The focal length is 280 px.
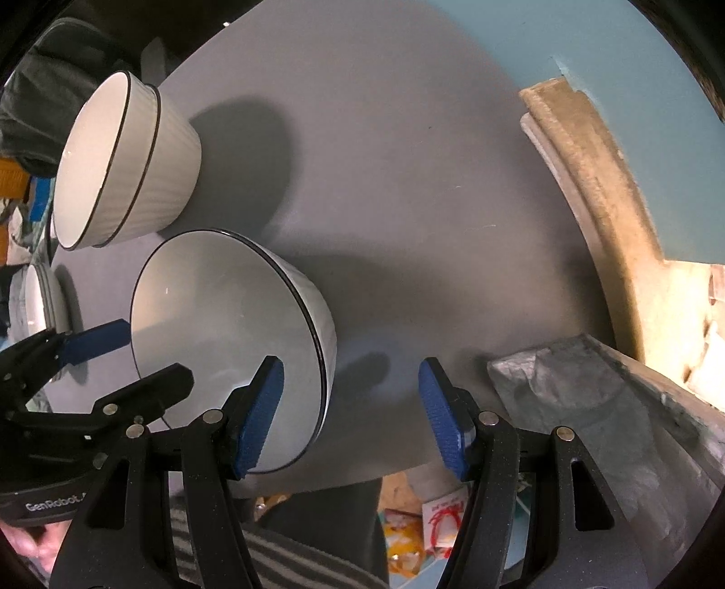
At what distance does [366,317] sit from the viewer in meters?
0.15

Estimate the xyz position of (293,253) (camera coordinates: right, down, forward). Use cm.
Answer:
(-3.3, -2.4, 15.8)

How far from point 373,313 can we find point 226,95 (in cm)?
19.4

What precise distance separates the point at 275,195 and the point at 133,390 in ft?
0.43

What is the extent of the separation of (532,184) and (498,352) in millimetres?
96

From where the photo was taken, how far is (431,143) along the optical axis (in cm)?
13.3

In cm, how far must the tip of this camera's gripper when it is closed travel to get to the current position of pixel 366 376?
3.0

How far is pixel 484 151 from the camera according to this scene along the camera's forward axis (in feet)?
0.42

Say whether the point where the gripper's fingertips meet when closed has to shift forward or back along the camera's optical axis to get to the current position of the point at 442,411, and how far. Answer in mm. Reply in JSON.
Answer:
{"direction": "back", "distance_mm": 45}

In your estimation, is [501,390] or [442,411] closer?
[442,411]

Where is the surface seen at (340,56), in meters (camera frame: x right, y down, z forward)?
(-0.007, -0.158, 0.137)

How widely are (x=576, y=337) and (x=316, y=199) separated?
17.3 cm

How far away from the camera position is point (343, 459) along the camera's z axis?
0.17 m

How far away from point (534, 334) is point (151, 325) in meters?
0.21

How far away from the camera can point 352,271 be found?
0.15m

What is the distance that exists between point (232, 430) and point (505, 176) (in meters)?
0.17

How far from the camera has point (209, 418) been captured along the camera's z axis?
0.233 ft

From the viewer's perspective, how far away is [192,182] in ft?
0.51

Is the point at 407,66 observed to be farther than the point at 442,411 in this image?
Yes

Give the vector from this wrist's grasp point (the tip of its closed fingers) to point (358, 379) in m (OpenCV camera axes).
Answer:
(0.004, 0.013, 0.029)

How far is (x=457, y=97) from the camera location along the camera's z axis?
4.94 inches

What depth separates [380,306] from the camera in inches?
5.91

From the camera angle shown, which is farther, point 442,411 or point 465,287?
point 465,287

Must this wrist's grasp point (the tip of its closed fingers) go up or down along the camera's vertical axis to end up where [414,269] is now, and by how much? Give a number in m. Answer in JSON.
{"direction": "up", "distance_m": 0.049}

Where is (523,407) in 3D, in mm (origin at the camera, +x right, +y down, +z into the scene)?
(96, 63, 124)
